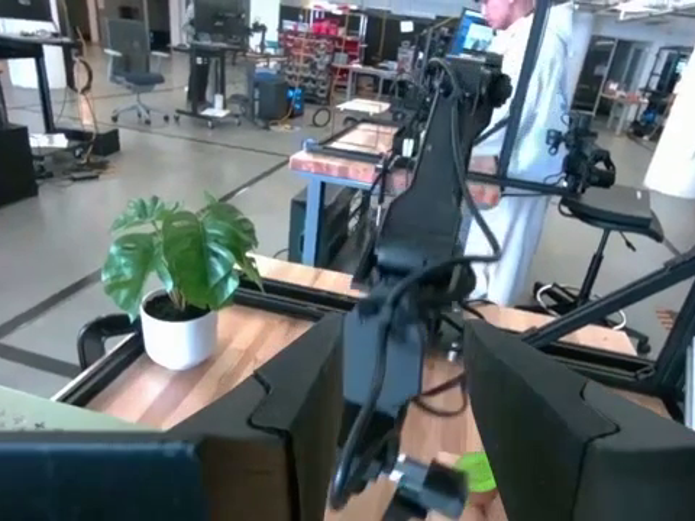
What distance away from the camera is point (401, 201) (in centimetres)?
38.8

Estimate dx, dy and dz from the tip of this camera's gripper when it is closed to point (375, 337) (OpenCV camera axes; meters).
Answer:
(0.004, 0.029, 0.187)

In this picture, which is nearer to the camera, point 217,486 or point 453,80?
point 217,486

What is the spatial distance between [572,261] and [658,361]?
8.901 ft

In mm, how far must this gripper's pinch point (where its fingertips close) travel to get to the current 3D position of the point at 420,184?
301

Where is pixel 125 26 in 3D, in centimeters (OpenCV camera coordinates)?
(-239.5, -252.1, 510.0)

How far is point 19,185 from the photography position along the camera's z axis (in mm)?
3302

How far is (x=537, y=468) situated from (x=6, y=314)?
8.564 ft

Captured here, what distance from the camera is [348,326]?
0.992 feet

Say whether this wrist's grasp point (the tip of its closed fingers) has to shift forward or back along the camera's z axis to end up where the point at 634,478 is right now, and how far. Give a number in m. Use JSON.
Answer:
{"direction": "back", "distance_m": 0.060}

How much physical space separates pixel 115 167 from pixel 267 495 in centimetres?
474.2

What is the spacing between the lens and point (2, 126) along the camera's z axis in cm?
315.0

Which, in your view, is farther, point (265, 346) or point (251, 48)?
point (251, 48)

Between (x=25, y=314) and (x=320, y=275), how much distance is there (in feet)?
6.258

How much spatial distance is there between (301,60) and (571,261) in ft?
13.075

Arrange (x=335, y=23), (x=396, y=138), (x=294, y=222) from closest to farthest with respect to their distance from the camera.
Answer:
(x=396, y=138) → (x=294, y=222) → (x=335, y=23)

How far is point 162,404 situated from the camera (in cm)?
56.3

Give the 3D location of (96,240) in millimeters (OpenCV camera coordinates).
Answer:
(-1541, -119, 2908)

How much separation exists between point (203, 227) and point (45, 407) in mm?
239

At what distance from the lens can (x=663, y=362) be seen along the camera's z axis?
25.24 inches

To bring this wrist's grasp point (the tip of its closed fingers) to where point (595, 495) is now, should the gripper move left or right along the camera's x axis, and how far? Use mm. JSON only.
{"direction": "right", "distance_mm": 17}

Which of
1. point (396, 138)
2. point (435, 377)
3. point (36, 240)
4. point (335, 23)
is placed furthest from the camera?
point (335, 23)

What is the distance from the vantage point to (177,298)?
60.0 cm

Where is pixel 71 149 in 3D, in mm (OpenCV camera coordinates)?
(-2293, -921, 3944)

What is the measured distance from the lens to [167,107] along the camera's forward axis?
5651 millimetres

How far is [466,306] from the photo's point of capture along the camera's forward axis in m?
0.786
